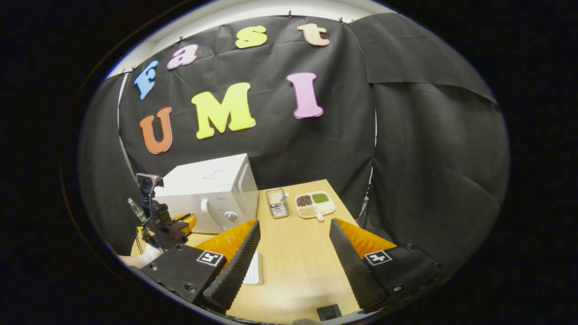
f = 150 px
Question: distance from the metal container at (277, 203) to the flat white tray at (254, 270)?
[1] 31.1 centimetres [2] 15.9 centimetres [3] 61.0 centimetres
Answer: [1]

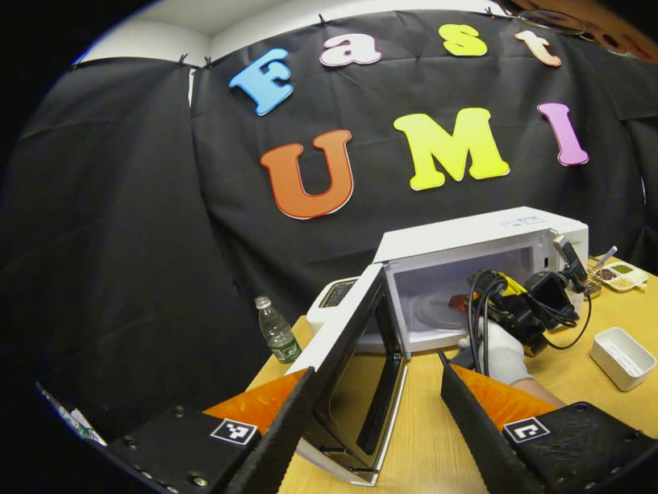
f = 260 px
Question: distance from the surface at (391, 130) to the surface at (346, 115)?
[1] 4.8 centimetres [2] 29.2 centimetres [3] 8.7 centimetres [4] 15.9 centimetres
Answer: [4]

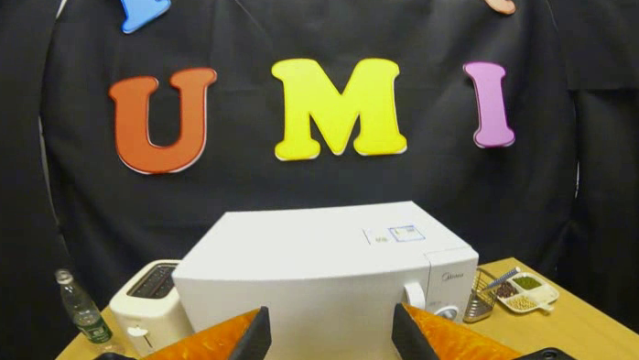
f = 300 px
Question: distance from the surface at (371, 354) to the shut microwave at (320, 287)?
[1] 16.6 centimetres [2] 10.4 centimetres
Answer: [1]

